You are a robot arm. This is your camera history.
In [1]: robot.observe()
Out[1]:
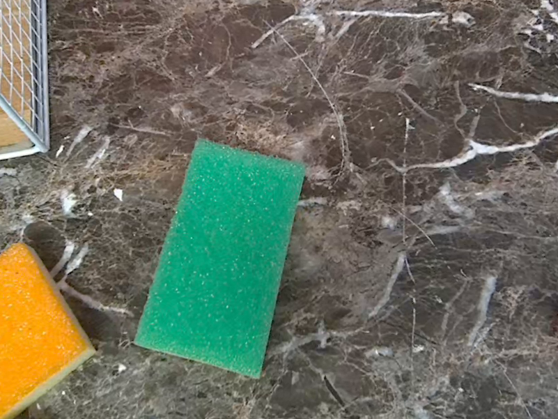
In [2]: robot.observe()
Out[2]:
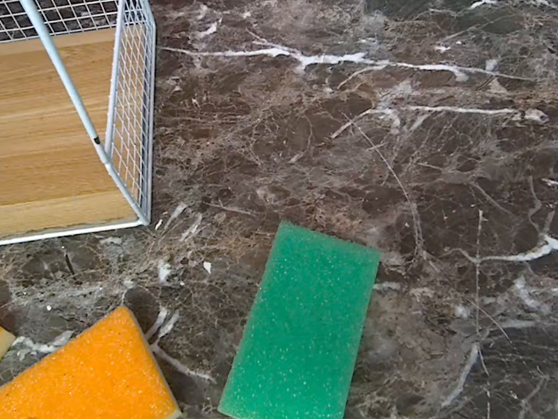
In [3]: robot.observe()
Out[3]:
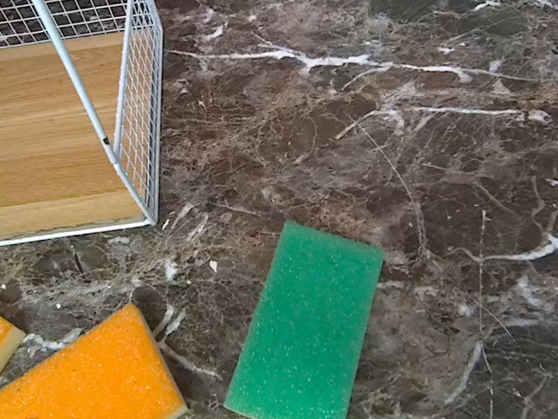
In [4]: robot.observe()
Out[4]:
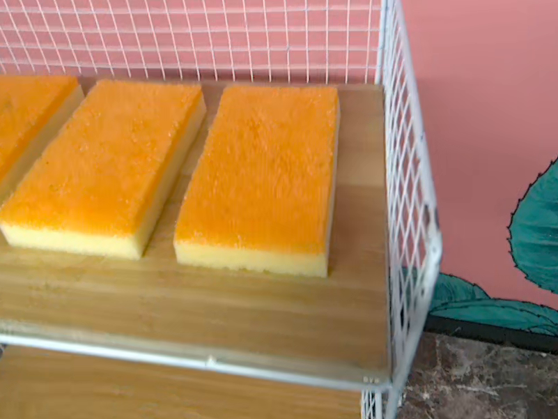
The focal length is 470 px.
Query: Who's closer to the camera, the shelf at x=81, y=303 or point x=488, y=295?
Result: The shelf at x=81, y=303
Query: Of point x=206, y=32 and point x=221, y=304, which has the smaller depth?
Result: Point x=221, y=304
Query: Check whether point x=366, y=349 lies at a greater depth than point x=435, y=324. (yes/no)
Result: No
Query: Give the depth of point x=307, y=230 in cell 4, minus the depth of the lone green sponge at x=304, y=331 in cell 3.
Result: -3.3 inches
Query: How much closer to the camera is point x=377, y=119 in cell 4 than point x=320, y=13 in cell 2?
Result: 5.8 inches
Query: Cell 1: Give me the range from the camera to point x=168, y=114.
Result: 12.3 inches
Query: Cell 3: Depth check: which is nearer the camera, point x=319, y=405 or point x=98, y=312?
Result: Point x=319, y=405
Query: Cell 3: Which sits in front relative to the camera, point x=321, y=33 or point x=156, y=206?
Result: Point x=156, y=206
